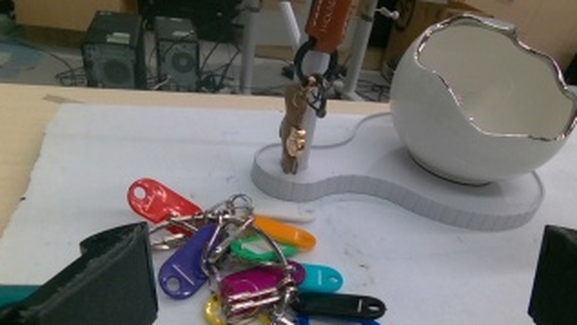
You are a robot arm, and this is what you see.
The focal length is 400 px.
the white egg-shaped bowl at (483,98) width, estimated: 13 cm
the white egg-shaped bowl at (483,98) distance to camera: 35 cm
